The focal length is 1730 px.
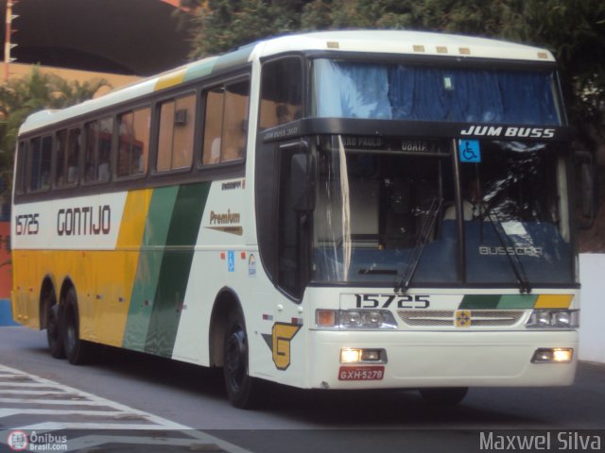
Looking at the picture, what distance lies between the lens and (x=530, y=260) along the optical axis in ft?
51.1

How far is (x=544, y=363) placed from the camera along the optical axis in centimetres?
1543

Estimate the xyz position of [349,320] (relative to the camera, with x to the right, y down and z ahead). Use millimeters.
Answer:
(399, 801, 14768)

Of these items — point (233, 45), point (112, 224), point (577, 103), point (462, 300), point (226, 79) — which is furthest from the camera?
point (233, 45)

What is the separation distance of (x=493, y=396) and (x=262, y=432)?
5.45 m

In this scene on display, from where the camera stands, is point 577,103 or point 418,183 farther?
point 577,103

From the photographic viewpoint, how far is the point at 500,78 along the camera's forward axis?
16098 mm

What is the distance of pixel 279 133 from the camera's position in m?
16.0

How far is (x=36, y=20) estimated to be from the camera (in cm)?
6858

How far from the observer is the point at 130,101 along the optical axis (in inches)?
895

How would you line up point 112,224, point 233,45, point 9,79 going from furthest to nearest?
point 9,79 → point 233,45 → point 112,224

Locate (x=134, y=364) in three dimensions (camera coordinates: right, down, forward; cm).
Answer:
(-251, 207, 2595)

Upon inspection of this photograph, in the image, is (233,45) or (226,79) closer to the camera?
(226,79)

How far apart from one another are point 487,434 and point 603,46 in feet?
35.3

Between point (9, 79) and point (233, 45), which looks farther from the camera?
point (9, 79)

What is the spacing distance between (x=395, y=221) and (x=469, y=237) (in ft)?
2.21

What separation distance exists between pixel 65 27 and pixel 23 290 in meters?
42.2

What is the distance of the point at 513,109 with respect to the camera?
1594 centimetres

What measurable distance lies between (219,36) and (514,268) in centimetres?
2005

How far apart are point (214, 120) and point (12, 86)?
31.4 meters

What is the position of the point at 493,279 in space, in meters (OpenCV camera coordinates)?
(1.70, 0.47, 15.35)

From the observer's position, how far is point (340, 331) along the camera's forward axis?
14.7 meters

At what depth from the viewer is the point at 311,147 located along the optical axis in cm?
1499
